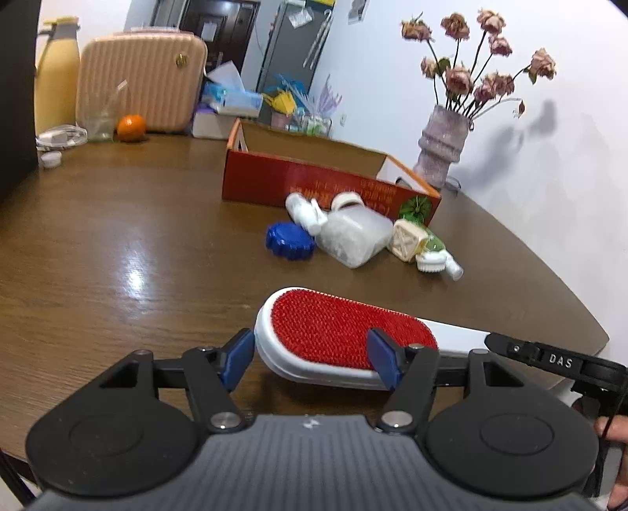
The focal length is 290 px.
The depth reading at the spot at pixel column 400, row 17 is 1.26 m.
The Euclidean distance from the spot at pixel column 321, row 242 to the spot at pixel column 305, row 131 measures 2.01 m.
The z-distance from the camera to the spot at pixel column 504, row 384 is 0.08 m.
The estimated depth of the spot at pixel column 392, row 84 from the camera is 1.39 m.
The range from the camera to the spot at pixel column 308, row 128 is 2.07 m.
